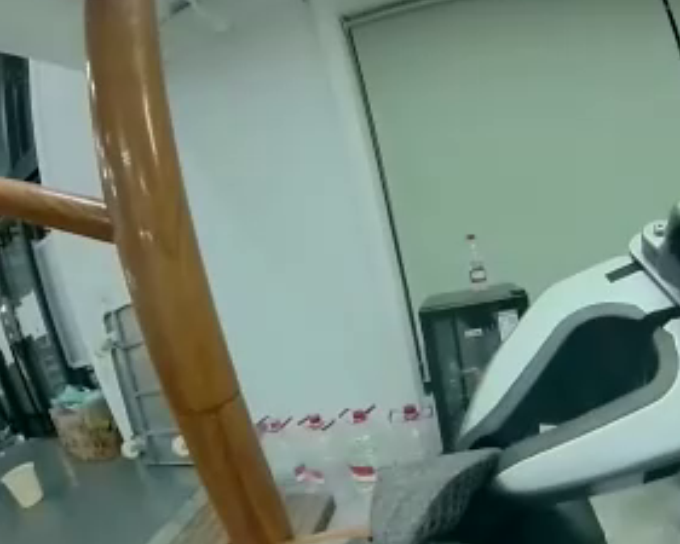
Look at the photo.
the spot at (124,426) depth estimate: 238.4 cm.
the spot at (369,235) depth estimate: 185.9 cm.
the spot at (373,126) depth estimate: 197.6 cm.
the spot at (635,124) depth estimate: 157.6 cm.
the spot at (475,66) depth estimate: 179.9 cm.
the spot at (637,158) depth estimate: 158.3 cm.
